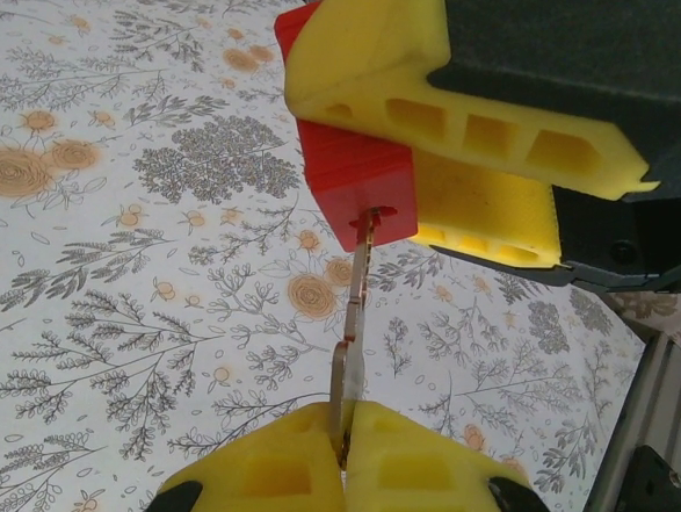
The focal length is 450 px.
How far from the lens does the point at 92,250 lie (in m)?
0.290

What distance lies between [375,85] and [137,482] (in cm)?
23.6

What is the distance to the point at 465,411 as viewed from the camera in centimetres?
34.7

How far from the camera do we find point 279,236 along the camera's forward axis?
0.370 metres

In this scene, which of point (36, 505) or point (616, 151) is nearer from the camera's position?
point (616, 151)

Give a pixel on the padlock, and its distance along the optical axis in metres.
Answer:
(352, 175), 0.085 metres

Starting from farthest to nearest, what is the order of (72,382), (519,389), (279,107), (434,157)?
(279,107) > (519,389) > (72,382) > (434,157)

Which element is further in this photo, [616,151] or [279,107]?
[279,107]

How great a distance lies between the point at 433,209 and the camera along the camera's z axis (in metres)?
0.118

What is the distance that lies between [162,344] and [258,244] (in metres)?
0.112

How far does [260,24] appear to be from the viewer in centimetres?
57.8

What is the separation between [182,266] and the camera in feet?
1.026

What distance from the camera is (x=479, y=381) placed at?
37.3 cm

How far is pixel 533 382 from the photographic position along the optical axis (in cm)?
40.1

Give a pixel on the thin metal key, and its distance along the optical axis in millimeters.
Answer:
[352, 319], 89 millimeters

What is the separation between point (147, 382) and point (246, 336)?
0.069 m

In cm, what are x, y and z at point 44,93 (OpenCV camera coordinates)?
(-23.1, -12.7, 35.0)

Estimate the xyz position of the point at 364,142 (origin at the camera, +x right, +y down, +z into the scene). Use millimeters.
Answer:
(5, -21, 86)

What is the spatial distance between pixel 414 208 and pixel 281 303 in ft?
0.795
